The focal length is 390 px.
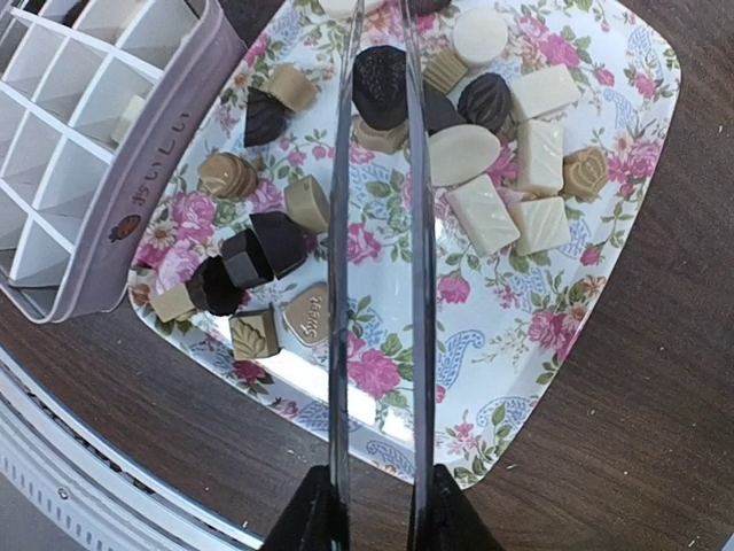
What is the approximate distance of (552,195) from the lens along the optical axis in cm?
18.1

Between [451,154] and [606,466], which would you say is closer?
[451,154]

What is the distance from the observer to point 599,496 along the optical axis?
196 mm

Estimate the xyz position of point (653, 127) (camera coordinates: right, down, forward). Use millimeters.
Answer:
(159, -82, 171)

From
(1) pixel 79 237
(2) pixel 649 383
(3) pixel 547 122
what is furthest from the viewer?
(2) pixel 649 383

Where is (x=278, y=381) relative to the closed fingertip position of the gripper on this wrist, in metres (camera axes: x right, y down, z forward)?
(-0.050, 0.001, 0.097)

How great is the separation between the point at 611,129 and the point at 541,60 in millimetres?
55

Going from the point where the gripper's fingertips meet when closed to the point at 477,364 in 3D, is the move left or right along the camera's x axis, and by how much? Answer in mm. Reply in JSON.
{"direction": "right", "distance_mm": 51}

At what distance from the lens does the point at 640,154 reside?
6.86 inches

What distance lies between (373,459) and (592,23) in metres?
0.28

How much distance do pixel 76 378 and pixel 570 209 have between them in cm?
31.7

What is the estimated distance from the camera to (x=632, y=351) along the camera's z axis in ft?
0.63

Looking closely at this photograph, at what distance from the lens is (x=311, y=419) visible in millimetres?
180

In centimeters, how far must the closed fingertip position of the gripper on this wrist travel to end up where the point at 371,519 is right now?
14.1

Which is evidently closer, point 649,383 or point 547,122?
point 547,122

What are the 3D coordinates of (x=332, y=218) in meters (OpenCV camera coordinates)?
(-0.018, -0.024, 0.171)

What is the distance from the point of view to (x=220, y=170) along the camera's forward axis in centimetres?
15.5

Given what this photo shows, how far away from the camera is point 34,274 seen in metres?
0.16

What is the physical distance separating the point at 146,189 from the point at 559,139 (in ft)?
0.67

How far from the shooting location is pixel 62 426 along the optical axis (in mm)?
205

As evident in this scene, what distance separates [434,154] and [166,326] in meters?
0.15

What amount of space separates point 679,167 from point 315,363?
0.25 metres

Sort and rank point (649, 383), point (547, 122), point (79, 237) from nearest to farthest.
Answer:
point (79, 237), point (547, 122), point (649, 383)

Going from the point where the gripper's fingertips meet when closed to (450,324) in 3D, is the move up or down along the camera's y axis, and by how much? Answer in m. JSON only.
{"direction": "up", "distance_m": 0.029}

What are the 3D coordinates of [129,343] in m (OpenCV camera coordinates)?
(-0.144, 0.042, 0.197)

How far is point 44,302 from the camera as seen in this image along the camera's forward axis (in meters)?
0.16

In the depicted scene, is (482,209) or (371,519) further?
(371,519)
